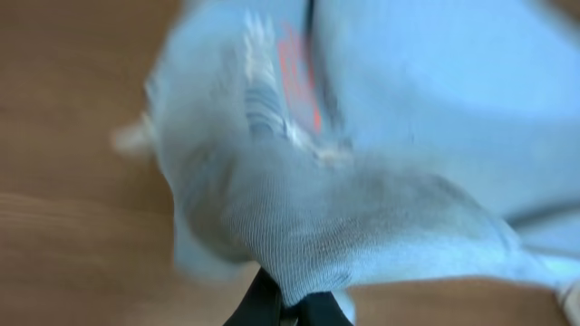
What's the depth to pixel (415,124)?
It's about 15.6 in away.
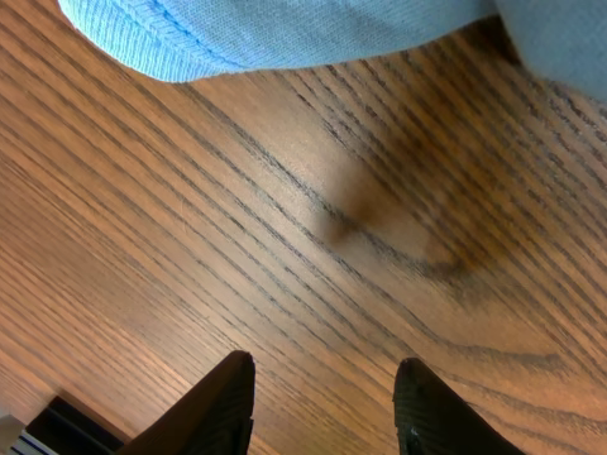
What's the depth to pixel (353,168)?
It's about 3.9 in away.
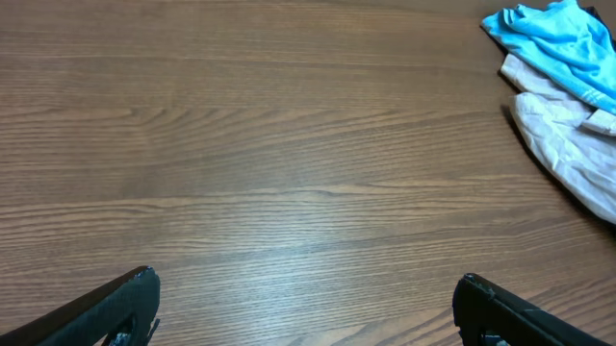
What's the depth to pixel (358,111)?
It's about 18.3 in away.
